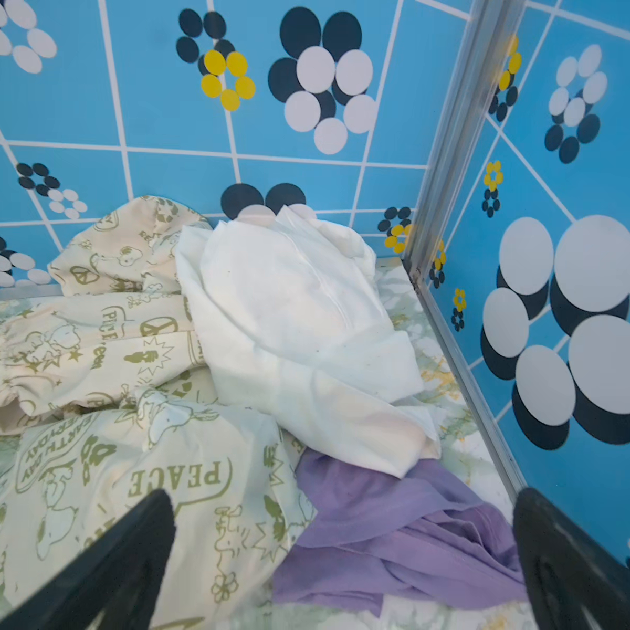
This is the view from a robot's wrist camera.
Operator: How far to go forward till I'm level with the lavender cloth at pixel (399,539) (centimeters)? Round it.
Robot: Approx. 11cm.
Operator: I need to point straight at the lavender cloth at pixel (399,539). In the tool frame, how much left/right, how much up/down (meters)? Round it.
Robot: Shift 0.05m to the right and 0.20m down.
